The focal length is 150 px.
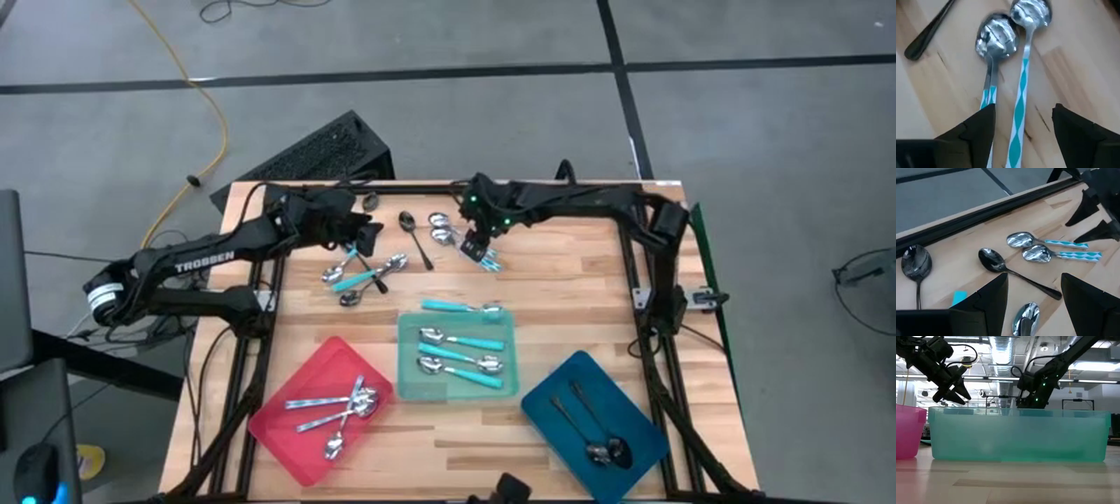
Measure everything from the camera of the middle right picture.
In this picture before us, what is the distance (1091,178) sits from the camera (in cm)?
26.7

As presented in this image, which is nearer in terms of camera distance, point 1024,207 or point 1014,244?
point 1014,244

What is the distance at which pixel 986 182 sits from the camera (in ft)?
5.656

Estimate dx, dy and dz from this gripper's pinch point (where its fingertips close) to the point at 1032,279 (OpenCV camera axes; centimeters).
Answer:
(2.7, 3.1, 17.3)

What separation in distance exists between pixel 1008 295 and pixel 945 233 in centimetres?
15.7

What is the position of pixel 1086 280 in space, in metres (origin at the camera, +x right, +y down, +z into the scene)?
(0.168, 0.060, 0.308)

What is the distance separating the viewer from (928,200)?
54.90 inches

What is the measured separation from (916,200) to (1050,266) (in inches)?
57.13

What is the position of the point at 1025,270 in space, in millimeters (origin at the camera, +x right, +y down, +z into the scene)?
(35, 36, 288)

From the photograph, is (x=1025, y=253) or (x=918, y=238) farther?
(x=1025, y=253)

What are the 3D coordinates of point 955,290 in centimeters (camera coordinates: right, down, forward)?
(-8.0, 6.0, 24.0)

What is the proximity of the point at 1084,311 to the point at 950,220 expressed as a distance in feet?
0.936

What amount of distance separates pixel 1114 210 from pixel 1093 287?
23.8cm

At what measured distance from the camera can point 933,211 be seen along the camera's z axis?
53.01 inches

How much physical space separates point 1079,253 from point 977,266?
0.227m

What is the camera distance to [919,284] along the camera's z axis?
0.231m

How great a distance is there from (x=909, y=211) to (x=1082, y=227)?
1367mm

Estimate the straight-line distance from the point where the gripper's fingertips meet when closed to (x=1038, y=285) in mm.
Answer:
175

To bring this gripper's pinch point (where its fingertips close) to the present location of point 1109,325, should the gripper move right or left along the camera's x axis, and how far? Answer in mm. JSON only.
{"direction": "right", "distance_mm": 19}

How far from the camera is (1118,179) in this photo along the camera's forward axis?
20.4cm

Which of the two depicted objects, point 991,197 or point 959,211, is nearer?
point 959,211

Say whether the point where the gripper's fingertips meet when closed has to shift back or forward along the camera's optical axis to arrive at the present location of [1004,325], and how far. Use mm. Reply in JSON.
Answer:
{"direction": "forward", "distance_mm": 121}

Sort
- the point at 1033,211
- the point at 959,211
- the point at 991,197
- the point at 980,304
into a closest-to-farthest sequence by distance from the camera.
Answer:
1. the point at 980,304
2. the point at 1033,211
3. the point at 959,211
4. the point at 991,197

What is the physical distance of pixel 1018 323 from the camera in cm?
22.4

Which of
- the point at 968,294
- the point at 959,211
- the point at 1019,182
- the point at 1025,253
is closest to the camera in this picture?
the point at 968,294

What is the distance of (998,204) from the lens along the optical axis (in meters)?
0.341

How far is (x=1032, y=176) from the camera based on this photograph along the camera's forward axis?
6.675ft
